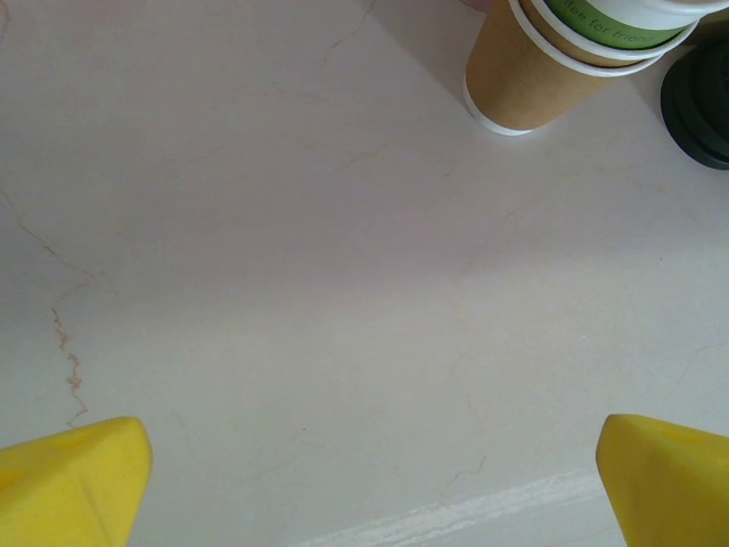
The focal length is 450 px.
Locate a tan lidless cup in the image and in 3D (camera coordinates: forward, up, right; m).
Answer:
(537, 80), at (0.217, 0.094, 0.084)

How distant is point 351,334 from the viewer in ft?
0.837

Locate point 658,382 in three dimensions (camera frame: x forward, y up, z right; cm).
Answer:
(27.9, -6.9, 18.5)

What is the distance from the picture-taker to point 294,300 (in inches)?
9.97

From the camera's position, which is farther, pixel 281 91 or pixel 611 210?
pixel 611 210

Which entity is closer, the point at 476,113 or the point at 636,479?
the point at 636,479

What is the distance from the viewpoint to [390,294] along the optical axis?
262 millimetres

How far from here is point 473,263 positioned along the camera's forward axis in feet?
0.891

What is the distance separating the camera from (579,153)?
293mm

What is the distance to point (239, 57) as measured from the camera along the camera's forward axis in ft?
0.882

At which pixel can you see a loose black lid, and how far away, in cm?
[696,103], 28.8 cm

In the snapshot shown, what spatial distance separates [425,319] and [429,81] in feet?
0.497

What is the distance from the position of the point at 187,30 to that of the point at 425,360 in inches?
9.54

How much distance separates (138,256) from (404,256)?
0.490ft

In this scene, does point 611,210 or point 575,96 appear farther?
point 611,210

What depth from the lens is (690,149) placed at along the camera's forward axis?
0.988 ft

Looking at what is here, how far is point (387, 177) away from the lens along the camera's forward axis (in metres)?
0.272

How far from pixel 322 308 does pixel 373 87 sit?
0.141 meters

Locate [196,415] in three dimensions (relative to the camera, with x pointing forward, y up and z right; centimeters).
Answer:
(23.7, -7.6, -9.0)
